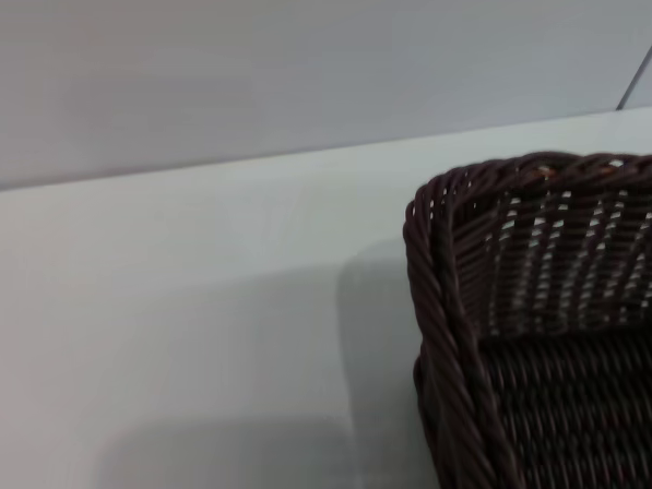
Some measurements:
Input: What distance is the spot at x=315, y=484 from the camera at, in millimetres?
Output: About 353 millimetres
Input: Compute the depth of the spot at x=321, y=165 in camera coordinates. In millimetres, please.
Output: About 498 millimetres
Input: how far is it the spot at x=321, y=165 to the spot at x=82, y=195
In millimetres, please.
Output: About 172 millimetres
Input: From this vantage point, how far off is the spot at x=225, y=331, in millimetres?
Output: About 404 millimetres
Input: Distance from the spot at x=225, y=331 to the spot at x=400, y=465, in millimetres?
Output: About 128 millimetres
